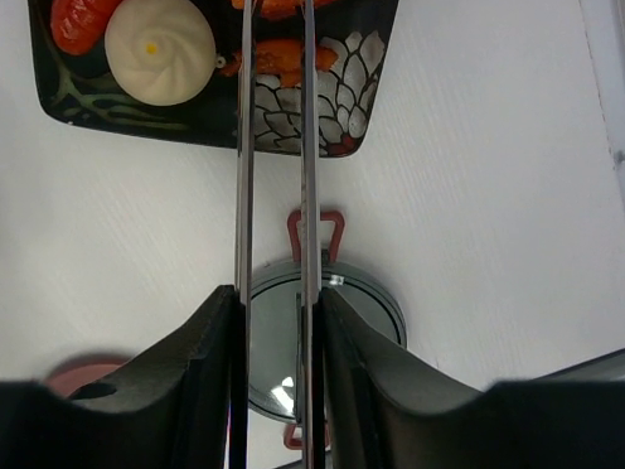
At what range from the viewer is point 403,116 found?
0.312 meters

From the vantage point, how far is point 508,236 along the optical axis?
1.155ft

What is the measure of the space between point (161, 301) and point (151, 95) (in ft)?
0.529

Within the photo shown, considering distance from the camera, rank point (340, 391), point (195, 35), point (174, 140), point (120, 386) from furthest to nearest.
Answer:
point (174, 140), point (195, 35), point (340, 391), point (120, 386)

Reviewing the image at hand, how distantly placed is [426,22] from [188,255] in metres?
0.213

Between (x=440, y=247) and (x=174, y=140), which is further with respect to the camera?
(x=440, y=247)

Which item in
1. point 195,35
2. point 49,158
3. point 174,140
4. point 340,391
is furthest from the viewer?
point 49,158

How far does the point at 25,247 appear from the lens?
333mm

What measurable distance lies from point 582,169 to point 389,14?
170mm

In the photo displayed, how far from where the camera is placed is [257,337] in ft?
1.188

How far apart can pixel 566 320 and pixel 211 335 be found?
0.359 metres

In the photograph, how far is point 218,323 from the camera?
11.1cm

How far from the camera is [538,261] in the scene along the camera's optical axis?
36.3cm

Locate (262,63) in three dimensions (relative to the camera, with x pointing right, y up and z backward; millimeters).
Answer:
(-28, 96, -276)

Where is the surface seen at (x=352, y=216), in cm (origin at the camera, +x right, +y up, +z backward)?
(2.7, 1.2, -33.8)

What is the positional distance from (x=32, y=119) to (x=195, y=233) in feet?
0.412

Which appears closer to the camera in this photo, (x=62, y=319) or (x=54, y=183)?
(x=54, y=183)

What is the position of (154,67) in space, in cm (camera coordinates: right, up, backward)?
(-8.1, 8.5, -24.7)

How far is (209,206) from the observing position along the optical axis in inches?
12.94

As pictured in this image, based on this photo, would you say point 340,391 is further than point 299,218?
No

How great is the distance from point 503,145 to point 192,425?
299 millimetres

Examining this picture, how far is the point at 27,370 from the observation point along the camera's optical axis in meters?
0.377

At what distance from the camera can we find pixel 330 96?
11.41 inches
